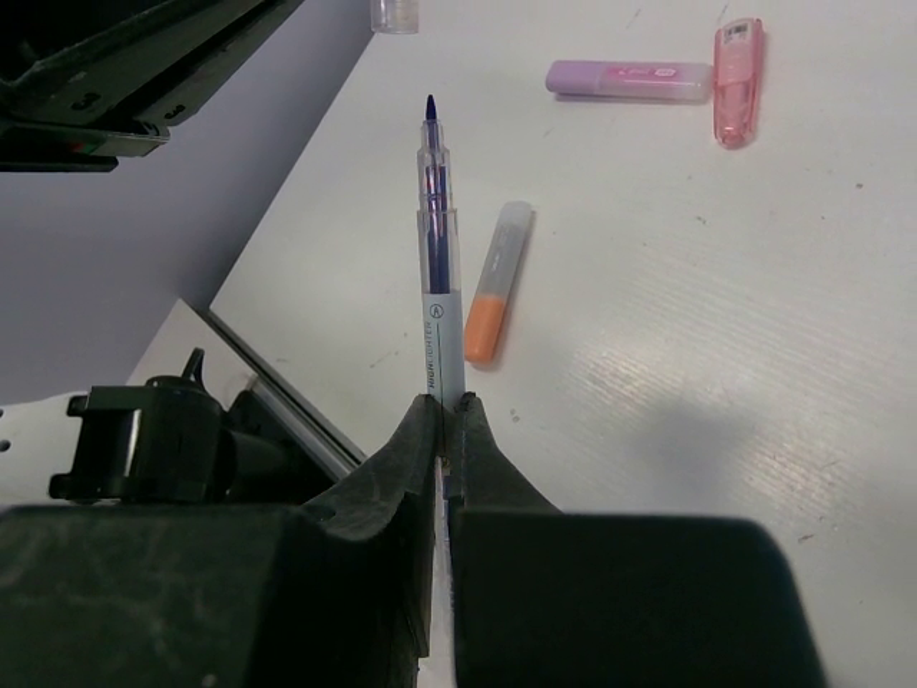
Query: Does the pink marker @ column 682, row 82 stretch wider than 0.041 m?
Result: no
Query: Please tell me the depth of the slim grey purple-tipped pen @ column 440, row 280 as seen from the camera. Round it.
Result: approximately 5 in
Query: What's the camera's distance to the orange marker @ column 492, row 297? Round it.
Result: approximately 15 in
